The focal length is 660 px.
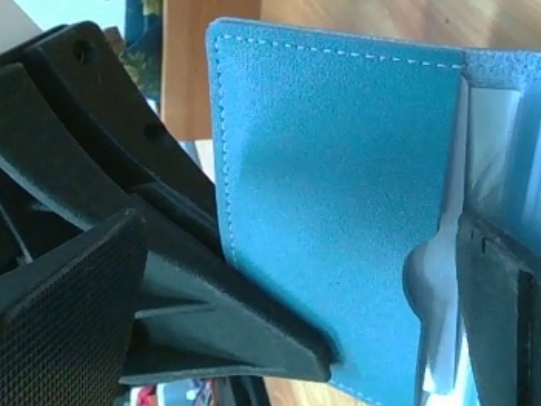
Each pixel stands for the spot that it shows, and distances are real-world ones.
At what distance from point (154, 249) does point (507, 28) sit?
10.7 cm

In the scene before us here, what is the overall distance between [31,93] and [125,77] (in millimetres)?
30

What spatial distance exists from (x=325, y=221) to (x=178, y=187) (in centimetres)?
5.5

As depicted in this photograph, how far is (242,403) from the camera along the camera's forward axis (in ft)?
1.442

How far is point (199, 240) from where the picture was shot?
19.0 cm

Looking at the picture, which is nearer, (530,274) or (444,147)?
(530,274)

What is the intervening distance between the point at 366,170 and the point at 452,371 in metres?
0.056

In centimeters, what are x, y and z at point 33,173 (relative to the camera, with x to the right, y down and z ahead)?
(-6.2, -0.8, 18.0)

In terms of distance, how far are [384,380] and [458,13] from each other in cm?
9.6

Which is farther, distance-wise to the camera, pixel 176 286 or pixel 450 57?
pixel 176 286

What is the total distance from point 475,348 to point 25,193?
12.9cm

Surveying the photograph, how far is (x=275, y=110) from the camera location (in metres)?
0.147

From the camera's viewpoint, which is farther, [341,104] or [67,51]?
[67,51]

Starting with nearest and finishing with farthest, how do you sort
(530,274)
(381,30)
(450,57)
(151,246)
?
(530,274), (450,57), (151,246), (381,30)

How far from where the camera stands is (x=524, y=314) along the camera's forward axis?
0.314ft

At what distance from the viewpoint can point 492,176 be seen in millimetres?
131

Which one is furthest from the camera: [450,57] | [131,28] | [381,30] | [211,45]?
[131,28]

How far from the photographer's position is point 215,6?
34.1 cm

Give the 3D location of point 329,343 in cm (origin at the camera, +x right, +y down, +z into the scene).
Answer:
(1.6, 3.7, 17.9)

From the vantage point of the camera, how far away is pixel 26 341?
0.306ft

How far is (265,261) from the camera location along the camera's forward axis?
175 mm

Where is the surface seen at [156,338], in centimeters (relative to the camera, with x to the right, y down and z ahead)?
(-3.4, 4.1, 21.2)

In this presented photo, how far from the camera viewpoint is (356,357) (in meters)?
0.175
